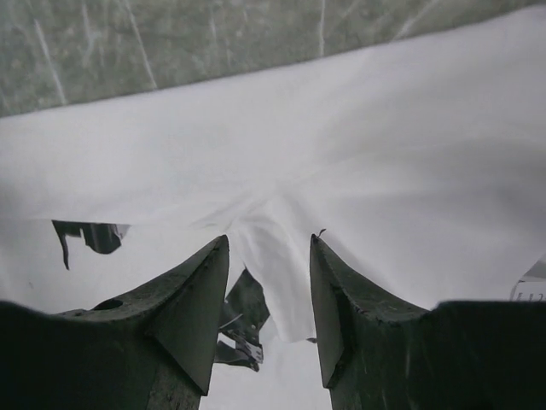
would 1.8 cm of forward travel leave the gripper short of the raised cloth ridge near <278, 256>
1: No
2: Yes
2

